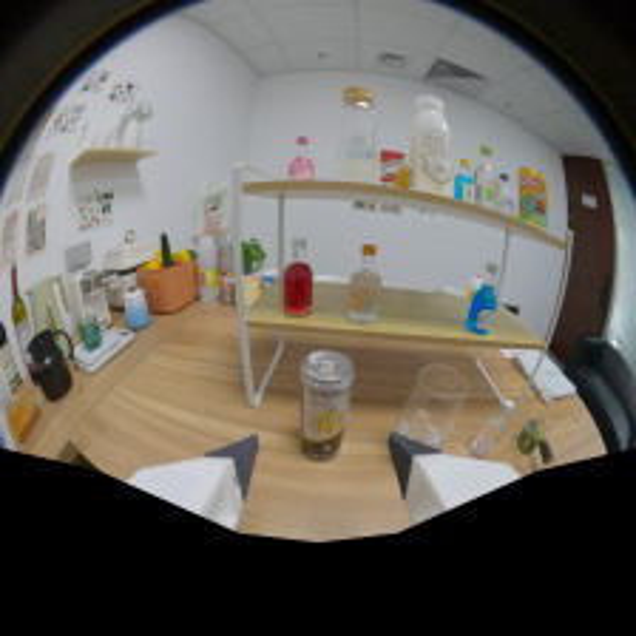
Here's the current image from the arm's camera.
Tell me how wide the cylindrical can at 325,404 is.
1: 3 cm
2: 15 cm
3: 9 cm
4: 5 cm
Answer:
4: 5 cm
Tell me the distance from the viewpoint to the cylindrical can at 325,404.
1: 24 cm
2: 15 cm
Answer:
1: 24 cm
